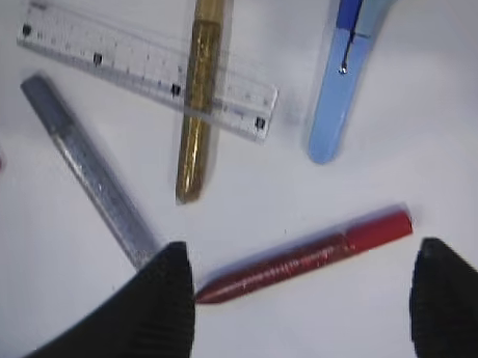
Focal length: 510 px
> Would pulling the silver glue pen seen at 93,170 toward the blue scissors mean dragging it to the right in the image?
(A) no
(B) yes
B
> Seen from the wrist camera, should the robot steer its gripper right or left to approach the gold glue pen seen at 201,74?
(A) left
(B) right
A
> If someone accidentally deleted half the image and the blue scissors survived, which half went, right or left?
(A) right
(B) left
B
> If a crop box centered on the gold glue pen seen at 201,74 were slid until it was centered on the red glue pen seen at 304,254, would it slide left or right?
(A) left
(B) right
B
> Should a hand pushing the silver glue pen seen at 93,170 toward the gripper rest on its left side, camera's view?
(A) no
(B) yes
B
